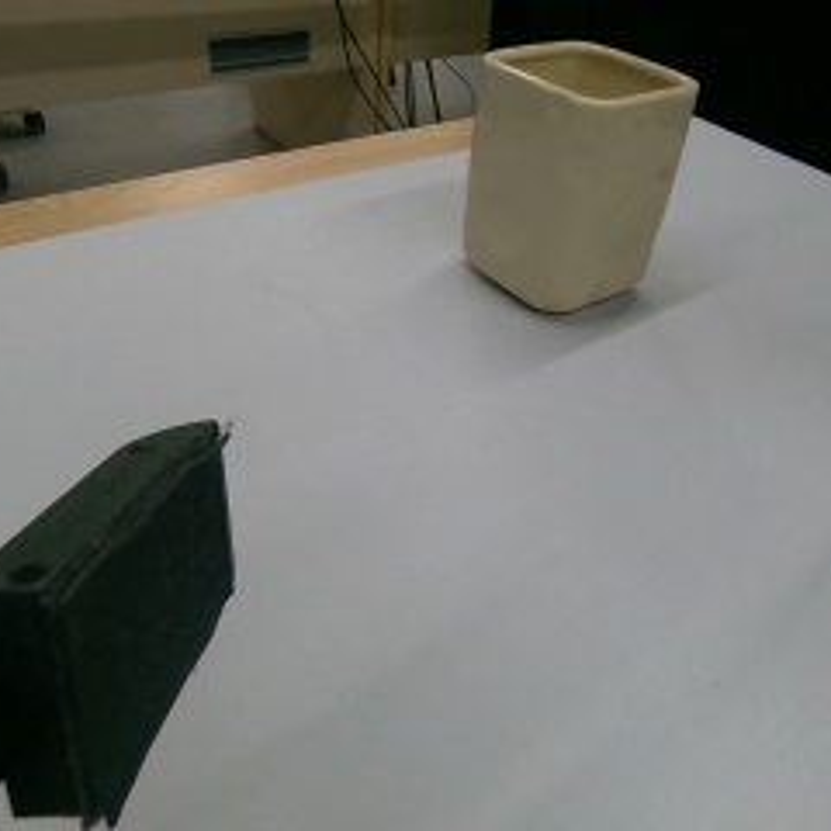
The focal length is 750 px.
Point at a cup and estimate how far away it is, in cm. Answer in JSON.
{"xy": [583, 119], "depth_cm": 30.6}
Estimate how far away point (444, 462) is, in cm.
28.8
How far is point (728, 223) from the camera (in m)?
0.489
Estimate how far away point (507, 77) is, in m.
0.324
